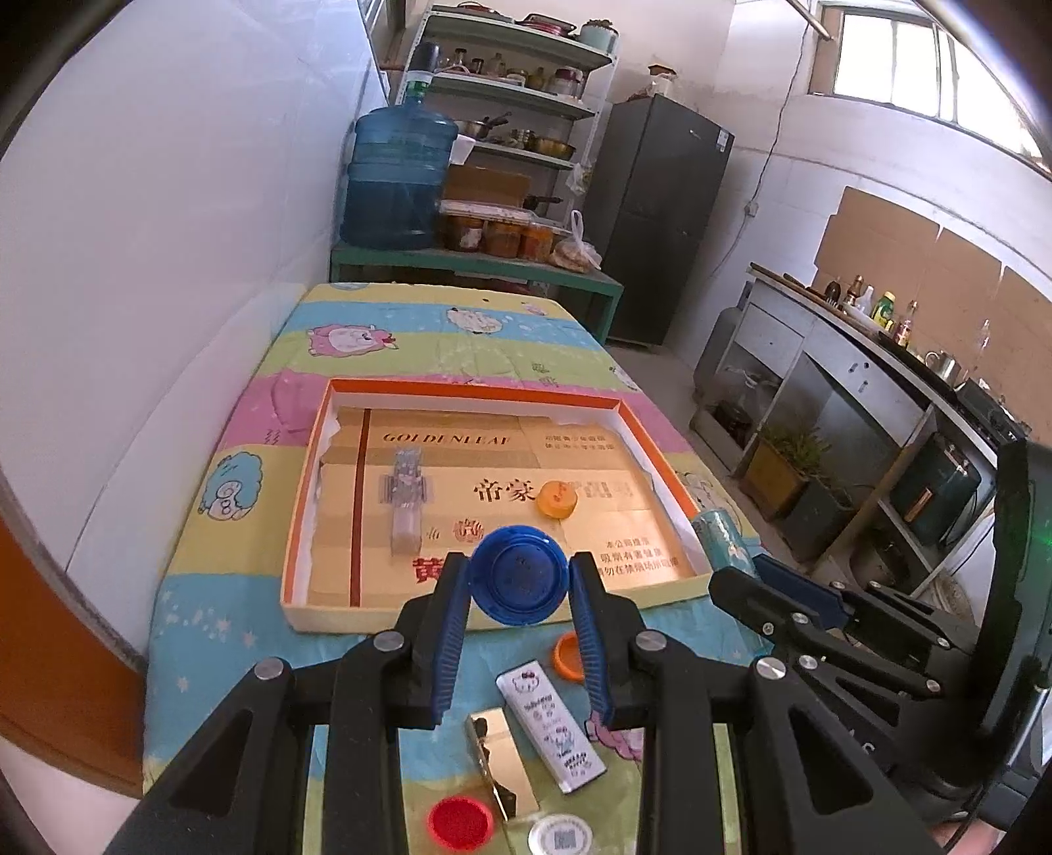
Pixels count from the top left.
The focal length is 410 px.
Of the pair the tray and the orange cap at pixel (556, 498), the one farther out is the orange cap.
The span of the orange cap at pixel (556, 498) from edge to edge is 1.2 in.
The orange cap at pixel (556, 498) lies at a distance from the tray at pixel (298, 527) of about 7.3 in.
From where the picture was taken, the tablecloth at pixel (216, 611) is about 7.0 in away.
In camera coordinates, the blue cap at pixel (520, 573) has a depth of 4.8 in.
